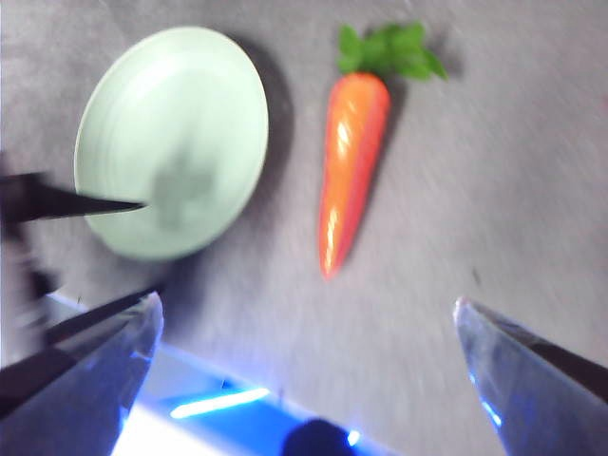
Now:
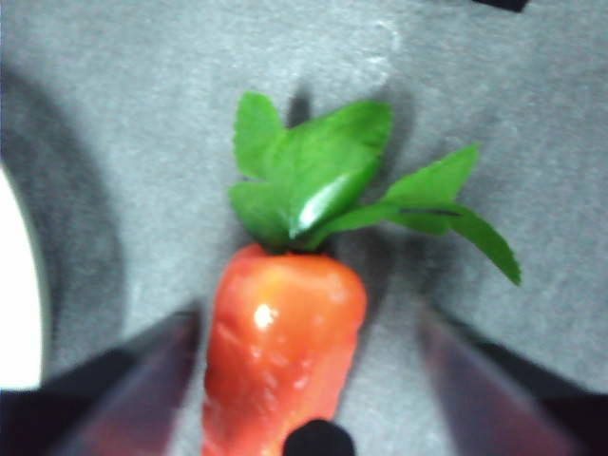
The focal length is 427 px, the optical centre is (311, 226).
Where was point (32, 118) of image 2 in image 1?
[258, 60]
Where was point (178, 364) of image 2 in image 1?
on the gripper
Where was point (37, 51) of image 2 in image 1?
[260, 34]
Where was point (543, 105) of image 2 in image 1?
[472, 21]
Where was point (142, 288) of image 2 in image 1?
[300, 121]
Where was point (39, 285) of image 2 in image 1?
[265, 110]
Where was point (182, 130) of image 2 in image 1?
[318, 56]
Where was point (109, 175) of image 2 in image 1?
[288, 78]
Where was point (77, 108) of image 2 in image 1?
[276, 54]
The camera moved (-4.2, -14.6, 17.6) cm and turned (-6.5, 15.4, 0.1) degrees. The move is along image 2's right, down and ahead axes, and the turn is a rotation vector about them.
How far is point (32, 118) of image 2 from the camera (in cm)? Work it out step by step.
In image 1: (258, 60)
Lens distortion: small
Without the rotation = (258, 60) rotated by (6.5, -15.4, -0.1) degrees = (127, -14)
Shift in y = -14 - 118 = -132 px
Pixels from centre = -14 - 226 = -240 px
Depth = (focal length × move down - pixels from centre × move ahead) / shift = (427 × (-14.6) - (-240) × 17.6) / (-132) = (-6234.2 - (-4224)) / (-132) = -2010.2 / (-132) = 15.2 cm
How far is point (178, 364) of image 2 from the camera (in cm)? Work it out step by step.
In image 1: it moves with the camera, so can't triangulate
Estimated depth ≈ 11.0 cm
